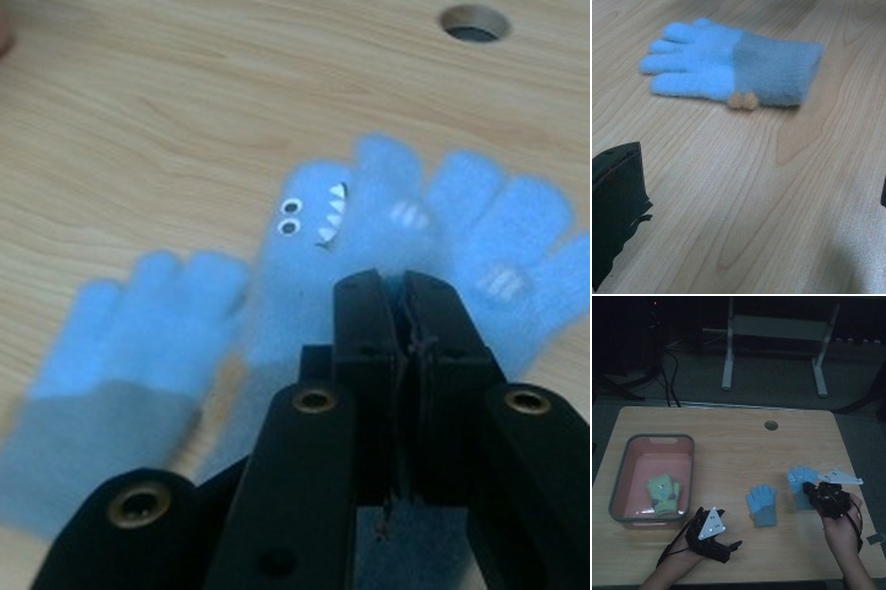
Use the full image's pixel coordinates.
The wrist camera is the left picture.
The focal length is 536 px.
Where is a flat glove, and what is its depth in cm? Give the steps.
Location: (121, 369)
Edges: (32, 532), (198, 253)
Size in the image = √((198 - 32)² + (532 - 253)²) = 325 px
True size ≈ 12.7 cm
Distance from the camera = focal length × true size / size in the image = 536 × 12.7 / 325 = 20.9 cm
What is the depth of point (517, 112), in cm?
31.8
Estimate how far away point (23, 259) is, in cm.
25.2
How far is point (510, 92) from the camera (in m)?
0.33
